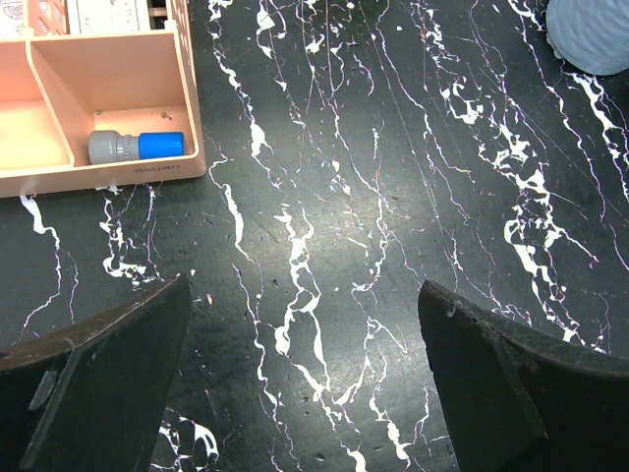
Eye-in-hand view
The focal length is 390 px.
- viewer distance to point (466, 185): 33.3 centimeters
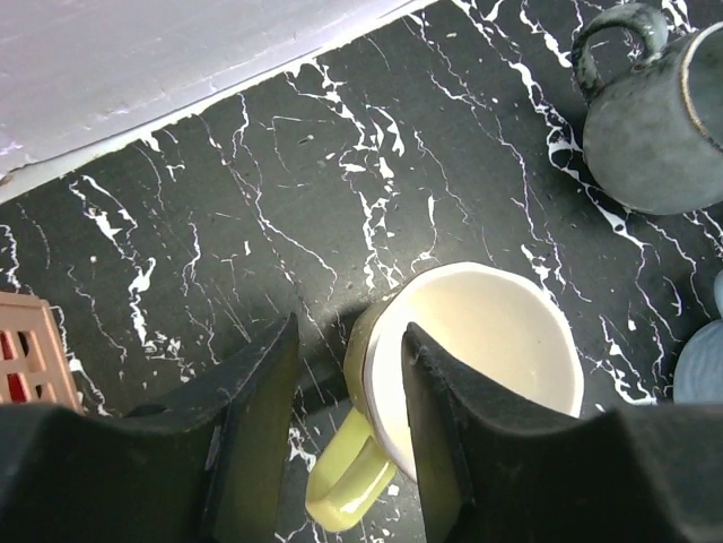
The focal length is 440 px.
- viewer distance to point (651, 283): 29.7 centimeters
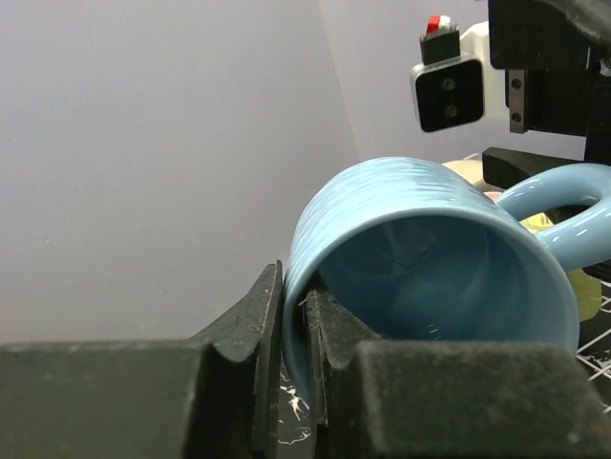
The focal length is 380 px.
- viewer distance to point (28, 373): 3.3 centimeters
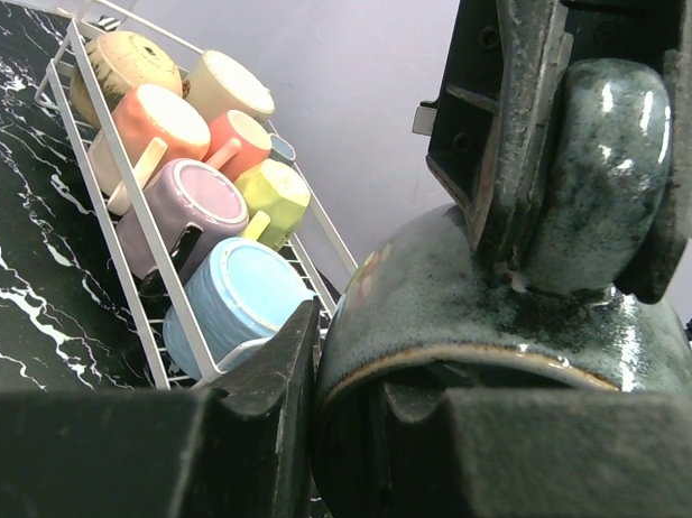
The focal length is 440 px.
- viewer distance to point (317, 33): 64.5 centimeters
